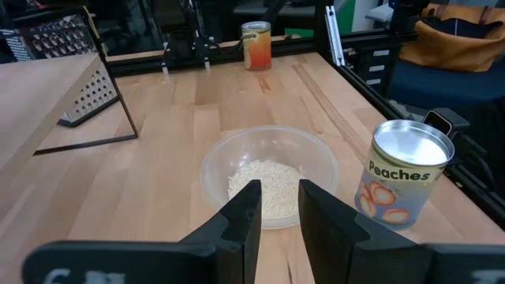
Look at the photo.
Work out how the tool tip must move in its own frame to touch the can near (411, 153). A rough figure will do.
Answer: Right: 0.13 metres, down: 0.03 metres, forward: 0.11 metres.
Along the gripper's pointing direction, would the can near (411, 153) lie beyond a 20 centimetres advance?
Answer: No.
